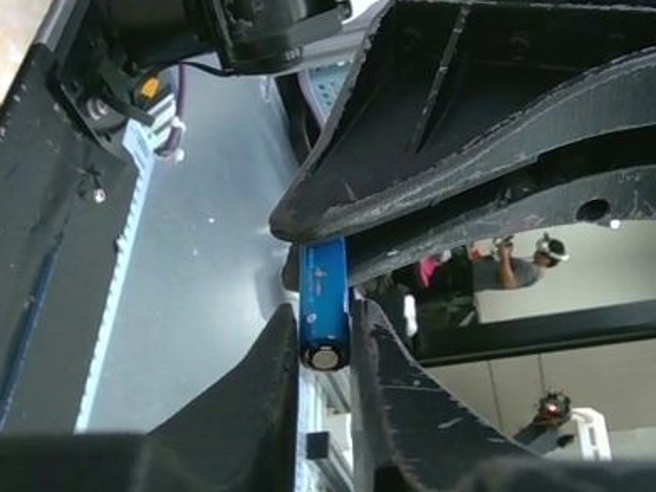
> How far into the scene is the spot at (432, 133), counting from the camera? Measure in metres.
The camera is 0.173 metres from the spot at (432, 133).
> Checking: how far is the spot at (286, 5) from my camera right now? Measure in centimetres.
Its depth is about 42.4 centimetres.
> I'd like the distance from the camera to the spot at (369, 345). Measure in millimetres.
Depth: 119 millimetres.
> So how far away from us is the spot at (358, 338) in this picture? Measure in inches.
It's roughly 5.0 inches from the lens.
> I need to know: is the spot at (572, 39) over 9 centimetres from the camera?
Yep.
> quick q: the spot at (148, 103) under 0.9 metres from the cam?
Yep.
